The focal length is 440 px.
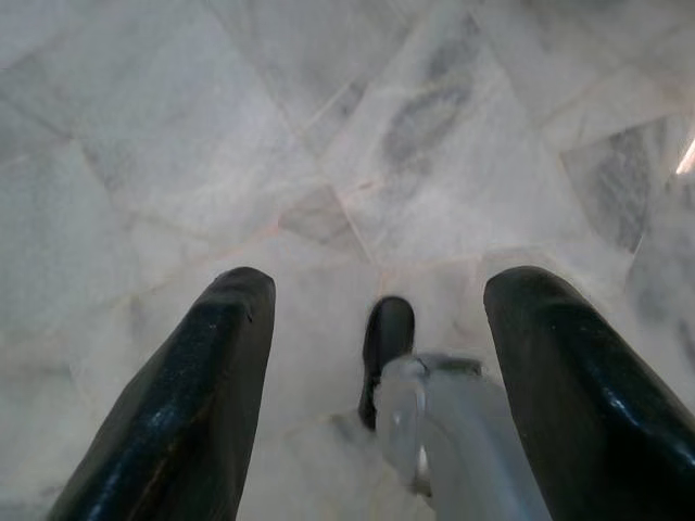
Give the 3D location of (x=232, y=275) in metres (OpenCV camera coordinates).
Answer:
(-0.024, 0.002, 0.091)

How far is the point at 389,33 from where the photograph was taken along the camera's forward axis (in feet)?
2.125

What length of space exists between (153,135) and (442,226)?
438mm

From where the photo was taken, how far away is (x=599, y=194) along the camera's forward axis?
0.656 m

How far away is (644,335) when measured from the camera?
0.653 meters

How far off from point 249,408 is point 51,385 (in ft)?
2.261

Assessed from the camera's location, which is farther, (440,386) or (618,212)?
(618,212)

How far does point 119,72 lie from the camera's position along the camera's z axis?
0.632 meters

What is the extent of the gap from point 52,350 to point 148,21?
493 mm

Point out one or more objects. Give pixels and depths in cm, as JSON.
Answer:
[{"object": "floor", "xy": [327, 141], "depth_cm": 63.8}]

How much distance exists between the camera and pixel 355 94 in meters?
0.642

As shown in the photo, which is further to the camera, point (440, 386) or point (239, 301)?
point (440, 386)

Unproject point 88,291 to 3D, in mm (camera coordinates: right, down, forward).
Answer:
(-369, 40, 619)

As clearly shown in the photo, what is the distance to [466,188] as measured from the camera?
0.644m

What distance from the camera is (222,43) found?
25.13 inches

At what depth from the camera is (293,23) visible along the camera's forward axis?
0.643m

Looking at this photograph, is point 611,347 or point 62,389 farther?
point 62,389

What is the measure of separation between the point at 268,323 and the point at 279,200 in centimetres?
55.2
